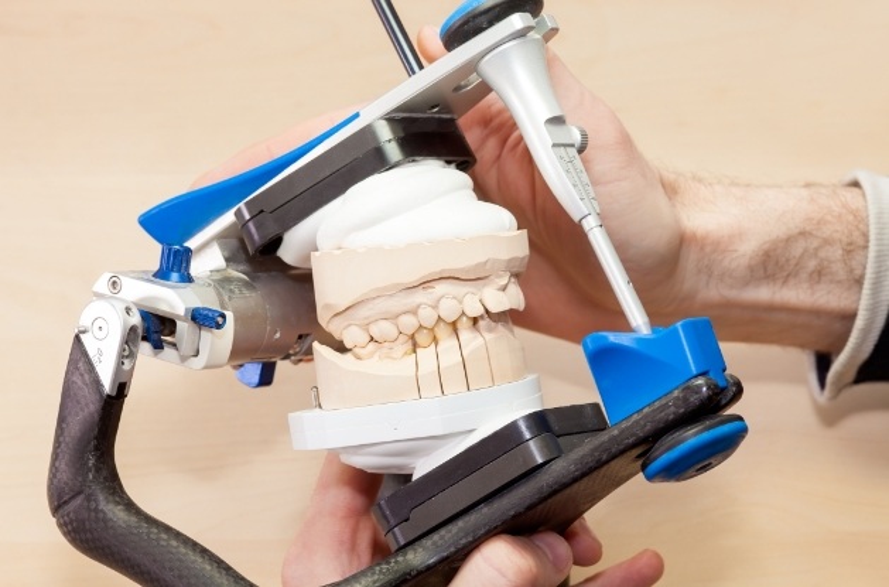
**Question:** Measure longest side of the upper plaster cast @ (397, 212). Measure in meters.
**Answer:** About 0.063 meters

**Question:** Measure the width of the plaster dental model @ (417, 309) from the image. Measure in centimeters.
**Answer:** About 5.8 centimeters

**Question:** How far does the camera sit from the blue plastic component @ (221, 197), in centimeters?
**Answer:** About 47.8 centimeters

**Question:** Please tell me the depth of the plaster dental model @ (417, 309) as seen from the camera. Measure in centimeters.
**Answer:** About 44.5 centimeters

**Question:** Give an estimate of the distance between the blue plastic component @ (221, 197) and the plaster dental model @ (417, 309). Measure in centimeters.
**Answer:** About 7.6 centimeters

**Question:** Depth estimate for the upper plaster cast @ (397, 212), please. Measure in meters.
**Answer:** About 0.448 meters

